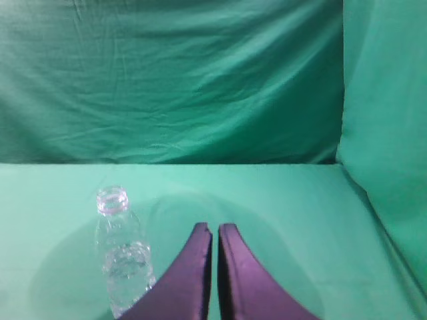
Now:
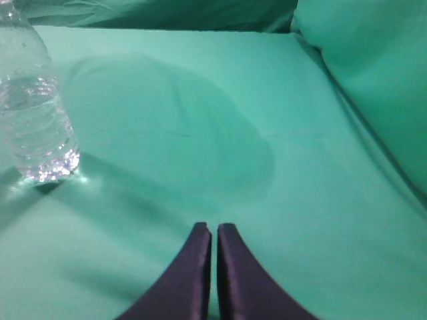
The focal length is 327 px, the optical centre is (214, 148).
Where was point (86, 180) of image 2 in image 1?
out of view
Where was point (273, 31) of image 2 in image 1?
[319, 161]
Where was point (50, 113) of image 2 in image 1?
[141, 273]
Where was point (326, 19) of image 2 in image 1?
[365, 165]
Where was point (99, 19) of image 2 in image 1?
[171, 156]
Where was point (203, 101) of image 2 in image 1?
[259, 243]
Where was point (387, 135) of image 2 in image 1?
out of view
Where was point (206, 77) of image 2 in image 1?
[260, 216]
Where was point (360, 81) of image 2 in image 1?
[401, 231]
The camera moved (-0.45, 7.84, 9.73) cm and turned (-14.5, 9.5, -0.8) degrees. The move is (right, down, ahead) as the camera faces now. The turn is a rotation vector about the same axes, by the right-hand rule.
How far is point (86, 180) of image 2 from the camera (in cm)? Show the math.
In image 1: out of view, so can't triangulate
Depth by eye ≈ 32.6 cm
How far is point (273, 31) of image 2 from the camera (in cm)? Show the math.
In image 1: (319, 161)
Lens distortion: small
Without the rotation = (319, 161) rotated by (14.5, -9.5, 0.8) degrees = (263, 79)
Disparity in y = 79 − 31 = 48 px
Pixels from centre = 79 − 148 = -69 px
Depth = (focal length × move down − pixels from centre × move ahead) ÷ disparity = (327 × 7.84 − (-69) × 9.73) ÷ 48 = (2563.68 − (-671.37)) ÷ 48 = 3235.05 ÷ 48 = 67.4 cm
